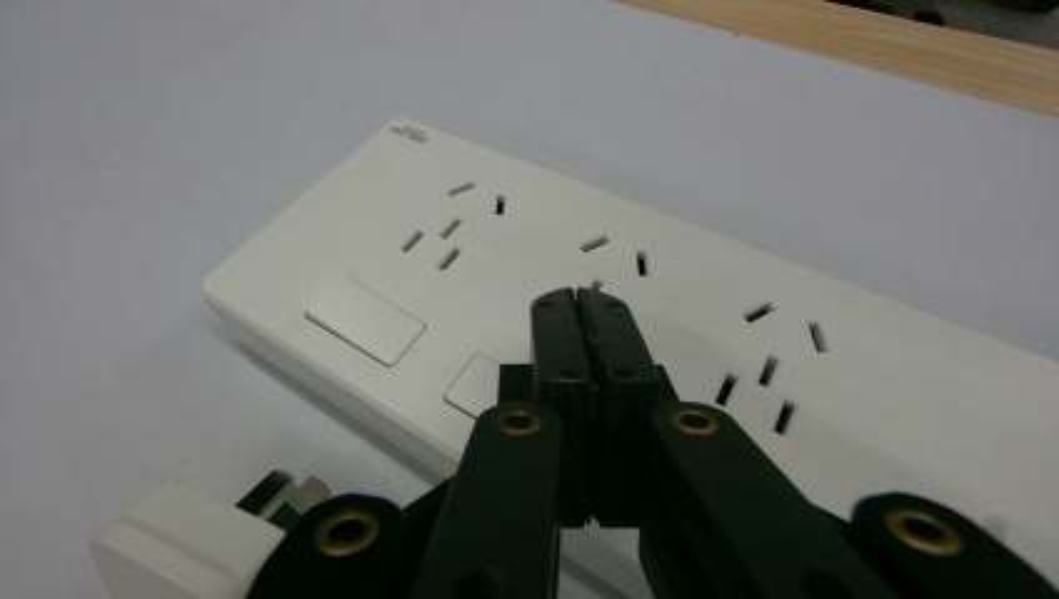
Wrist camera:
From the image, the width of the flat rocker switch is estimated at 1.4 cm.
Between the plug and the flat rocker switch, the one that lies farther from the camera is the flat rocker switch.
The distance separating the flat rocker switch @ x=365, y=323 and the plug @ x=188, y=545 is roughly 5.6 cm.
